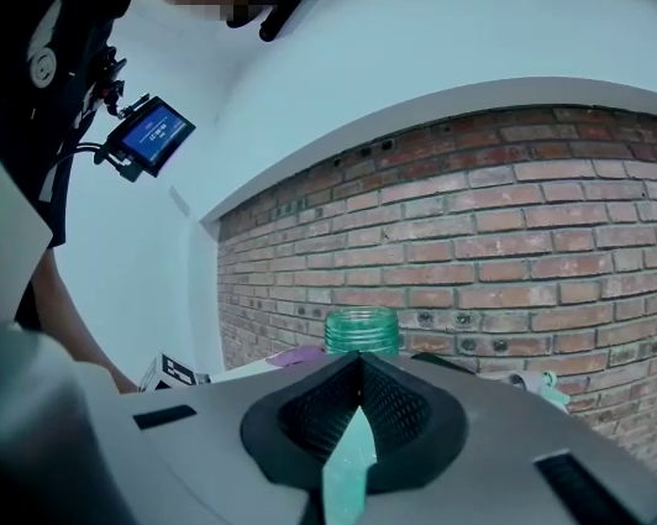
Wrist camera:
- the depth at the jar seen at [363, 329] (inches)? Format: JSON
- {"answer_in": 5.4}
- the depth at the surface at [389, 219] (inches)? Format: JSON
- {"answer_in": 19.6}
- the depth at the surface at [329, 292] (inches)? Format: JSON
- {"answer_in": 24.4}
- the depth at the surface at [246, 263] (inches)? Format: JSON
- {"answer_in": 39.3}
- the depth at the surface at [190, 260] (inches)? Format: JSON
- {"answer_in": 47.0}
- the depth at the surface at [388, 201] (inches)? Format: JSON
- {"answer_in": 19.8}
